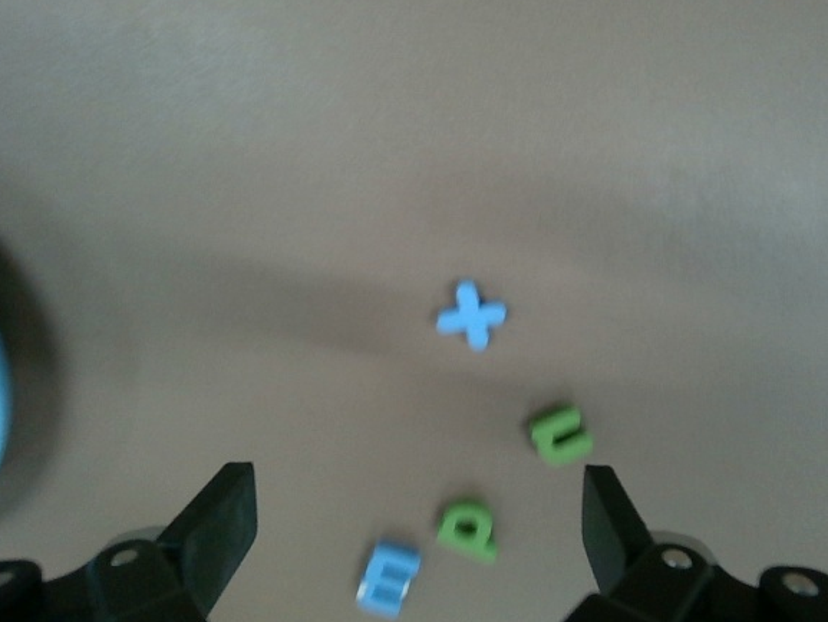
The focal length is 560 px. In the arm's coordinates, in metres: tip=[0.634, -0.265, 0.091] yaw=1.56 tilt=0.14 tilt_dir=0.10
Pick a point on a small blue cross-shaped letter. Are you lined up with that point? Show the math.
Small blue cross-shaped letter: at (472, 319)
Spot straight below the gripper: (427, 374)
Error right in the image ≈ 0.021 m
Error up in the image ≈ 0.028 m
Image right, in the arm's axes = (cos(yaw), sin(yaw)) = (cos(1.56), sin(1.56)) = (0.011, 1.000)
Image up, in the arm's axes = (-sin(yaw), cos(yaw)) = (-1.000, 0.011)
Move = error right * image right + error up * image up = 0.021 * (0.011, 1.000) + 0.028 * (-1.000, 0.011) = (-0.028, 0.021) m
New position = tip + move = (0.634, -0.265) + (-0.028, 0.021) = (0.606, -0.244) m
Distance to move = sqrt((-0.028)^2 + 0.021^2) = 0.035 m
Lined up (within 0.02 m)? 0.035 >= 0.02, so no
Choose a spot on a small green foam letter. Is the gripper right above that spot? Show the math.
Small green foam letter: at (467, 525)
Spot straight below the gripper: (427, 374)
Error right in the image ≈ 0.017 m
Error up in the image ≈ -0.080 m
Image right, in the arm's axes = (cos(yaw), sin(yaw)) = (cos(1.56), sin(1.56)) = (0.011, 1.000)
Image up, in the arm's axes = (-sin(yaw), cos(yaw)) = (-1.000, 0.011)
Move = error right * image right + error up * image up = 0.017 * (0.011, 1.000) + (-0.080) * (-1.000, 0.011) = (0.080, 0.016) m
New position = tip + move = (0.634, -0.265) + (0.080, 0.016) = (0.714, -0.249) m
Distance to move = sqrt(0.080^2 + 0.016^2) = 0.082 m
Lined up (within 0.02 m)? 0.082 >= 0.02, so no
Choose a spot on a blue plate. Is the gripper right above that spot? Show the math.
Blue plate: at (0, 402)
Spot straight below the gripper: (427, 374)
Error right in the image ≈ -0.179 m
Error up in the image ≈ 0.002 m
Image right, in the arm's axes = (cos(yaw), sin(yaw)) = (cos(1.56), sin(1.56)) = (0.011, 1.000)
Image up, in the arm's axes = (-sin(yaw), cos(yaw)) = (-1.000, 0.011)
Move = error right * image right + error up * image up = -0.179 * (0.011, 1.000) + 0.002 * (-1.000, 0.011) = (-0.004, -0.179) m
New position = tip + move = (0.634, -0.265) + (-0.004, -0.179) = (0.630, -0.444) m
Distance to move = sqrt((-0.004)^2 + (-0.179)^2) = 0.179 m
Lined up (within 0.02 m)? 0.179 >= 0.02, so no
